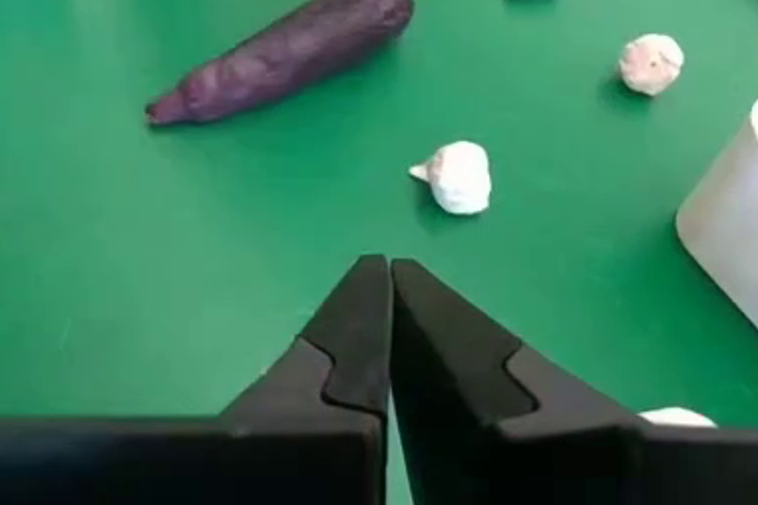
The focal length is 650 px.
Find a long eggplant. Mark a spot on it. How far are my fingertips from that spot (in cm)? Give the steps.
Where the fingertips would meet: at (397, 279), depth: about 10.9 cm
Long eggplant: at (283, 46), depth: about 33.5 cm
Forward = object depth - fingertip depth = 33.5 - 10.9 = 22.6 cm
Right of the fingertips: about -3.7 cm
Down from the fingertips: about -8.2 cm
Distance = sqrt(forward^2 + right^2 + down^2) = sqrt(22.6^2 + (-3.7)^2 + (-8.2)^2) = 24.3 cm
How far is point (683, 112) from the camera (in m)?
0.381
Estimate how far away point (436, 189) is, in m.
0.315
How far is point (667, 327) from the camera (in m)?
0.299
